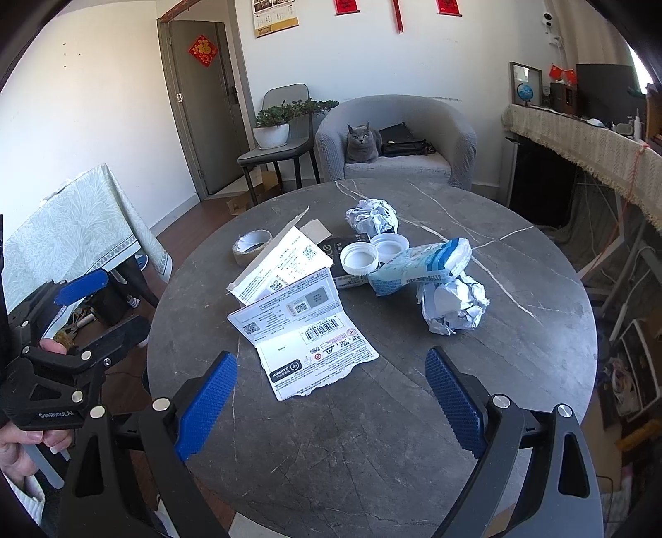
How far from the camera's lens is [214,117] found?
2.043 meters

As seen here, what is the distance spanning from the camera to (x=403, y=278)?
6.76 inches

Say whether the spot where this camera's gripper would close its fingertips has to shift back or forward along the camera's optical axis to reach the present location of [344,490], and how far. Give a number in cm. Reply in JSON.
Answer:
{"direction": "back", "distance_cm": 2.7}

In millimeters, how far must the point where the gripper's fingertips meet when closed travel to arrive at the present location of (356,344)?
50

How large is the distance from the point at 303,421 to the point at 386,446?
5.2 centimetres

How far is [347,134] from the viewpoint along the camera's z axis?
105.6 cm

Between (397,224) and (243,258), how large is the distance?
0.176m

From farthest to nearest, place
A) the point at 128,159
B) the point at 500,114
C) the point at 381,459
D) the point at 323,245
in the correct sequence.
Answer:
the point at 128,159
the point at 500,114
the point at 323,245
the point at 381,459

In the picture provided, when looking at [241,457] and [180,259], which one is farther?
[180,259]

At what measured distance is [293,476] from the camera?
11.1 cm

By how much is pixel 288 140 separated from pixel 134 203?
4.492ft

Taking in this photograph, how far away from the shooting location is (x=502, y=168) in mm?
1224

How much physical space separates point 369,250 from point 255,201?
144.6 centimetres

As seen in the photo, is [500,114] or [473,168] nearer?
[473,168]

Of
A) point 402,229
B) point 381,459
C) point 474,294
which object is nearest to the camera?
point 381,459

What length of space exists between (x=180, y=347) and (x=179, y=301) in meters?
0.069

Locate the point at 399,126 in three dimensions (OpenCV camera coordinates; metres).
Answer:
(0.392, -0.867, 1.223)

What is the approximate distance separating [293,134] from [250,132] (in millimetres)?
1507

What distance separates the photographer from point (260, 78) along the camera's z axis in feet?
4.373

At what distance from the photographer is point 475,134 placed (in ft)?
2.590

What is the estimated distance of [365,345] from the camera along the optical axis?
6.82 inches

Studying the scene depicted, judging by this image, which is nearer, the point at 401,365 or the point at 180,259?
the point at 401,365

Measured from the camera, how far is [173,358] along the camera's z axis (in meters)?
0.184

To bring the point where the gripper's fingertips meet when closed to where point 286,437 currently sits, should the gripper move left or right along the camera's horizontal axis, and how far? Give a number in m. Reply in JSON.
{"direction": "left", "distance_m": 0.027}

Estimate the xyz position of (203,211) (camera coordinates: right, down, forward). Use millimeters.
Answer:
(-1118, -597, 1984)

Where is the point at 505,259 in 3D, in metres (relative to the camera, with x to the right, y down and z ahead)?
(0.186, -0.021, 0.222)

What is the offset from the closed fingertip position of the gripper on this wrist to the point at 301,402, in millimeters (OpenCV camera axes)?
(-20, 42, 19)
